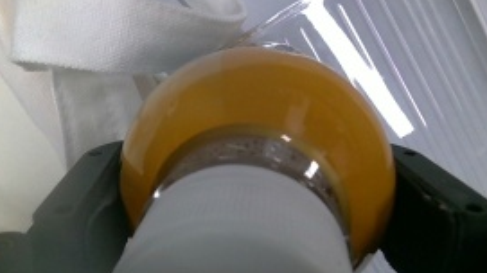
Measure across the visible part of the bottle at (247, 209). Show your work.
Real span: about 5.6 cm
Endpoints: (122, 195), (383, 226)
Span in pixels = sqrt((383 - 122)^2 + (226 - 195)^2) = 263 px
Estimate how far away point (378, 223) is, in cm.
8.2
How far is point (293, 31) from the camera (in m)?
0.213
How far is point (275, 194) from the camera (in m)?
0.061
